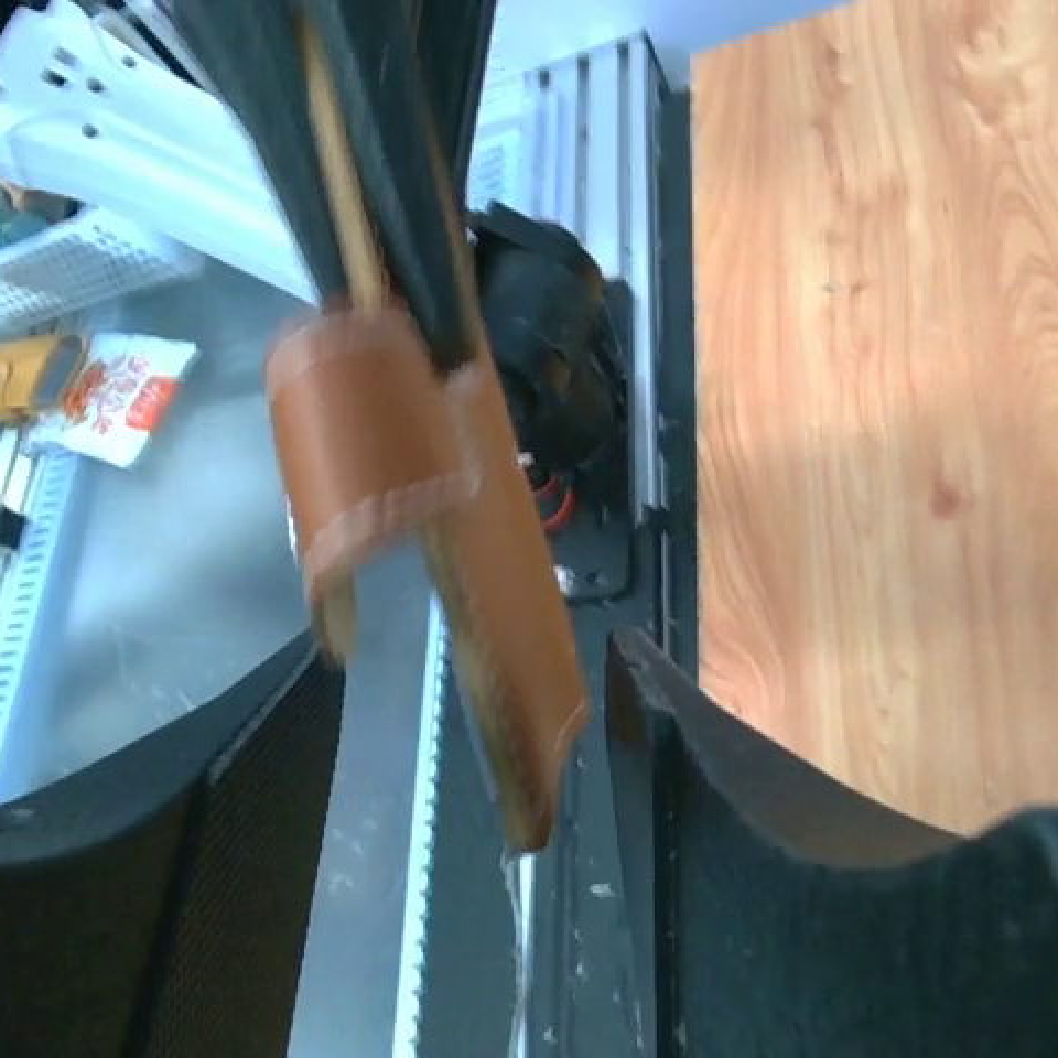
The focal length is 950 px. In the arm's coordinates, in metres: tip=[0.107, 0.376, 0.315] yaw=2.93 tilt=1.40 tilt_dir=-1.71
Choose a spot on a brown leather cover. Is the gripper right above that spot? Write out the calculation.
Brown leather cover: at (395, 441)
Spot straight below the gripper: (801, 904)
Offset right in the image ≈ 0.020 m (measured in the arm's xy plane; from this camera angle, the point appears left of the landing spot)
Offset up in the image ≈ -0.005 m (measured in the arm's xy plane; from this camera angle, the point appears above the landing spot)
Image right, in the arm's axes = (cos(yaw), sin(yaw)) = (cos(2.93), sin(2.93)) = (-0.978, 0.210)
Image up, in the arm's axes = (-sin(yaw), cos(yaw)) = (-0.210, -0.978)
Move = offset right × image right + offset up × image up = 0.020 × (-0.978, 0.210) + (-0.005) × (-0.210, -0.978) = (-0.019, 0.009) m
New position = tip + move = (0.107, 0.376) + (-0.019, 0.009) = (0.088, 0.385) m
Length of the move = √((-0.019)² + 0.009²) = 0.021 m
Lined up (within 0.02 m)? 0.021 ≥ 0.02, so no
